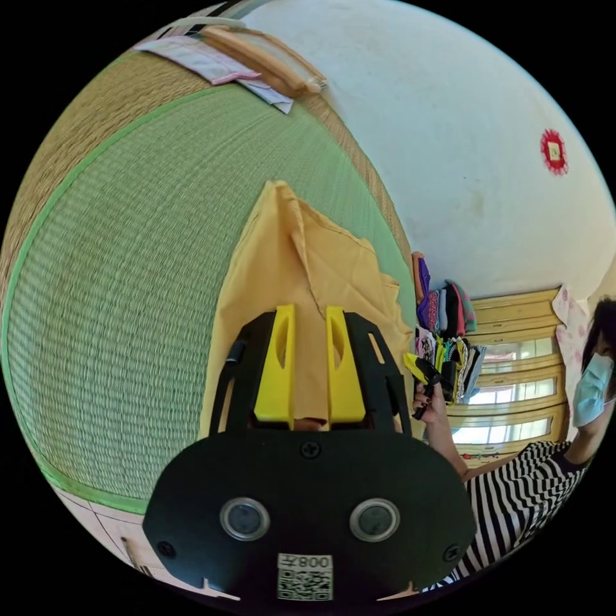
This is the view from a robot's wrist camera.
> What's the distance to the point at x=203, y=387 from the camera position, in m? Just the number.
0.144
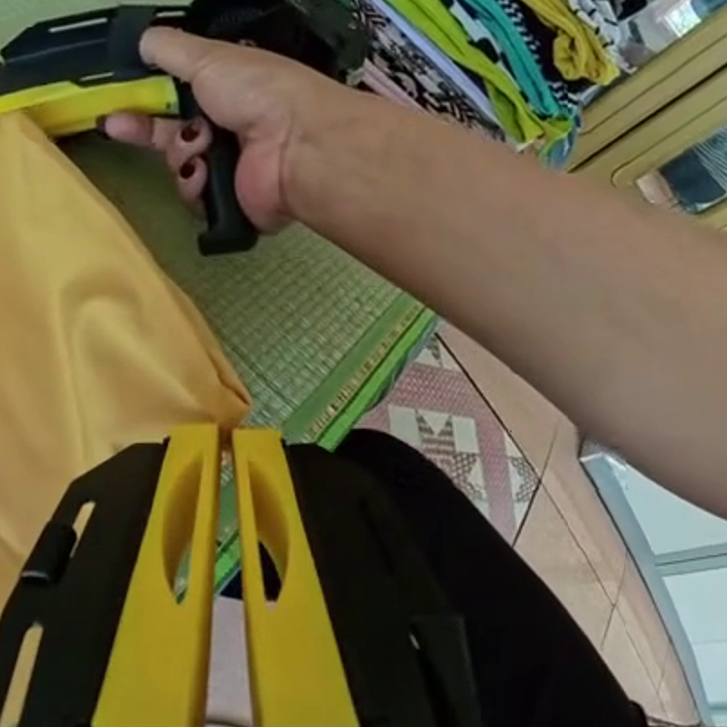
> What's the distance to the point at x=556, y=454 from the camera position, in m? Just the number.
2.333
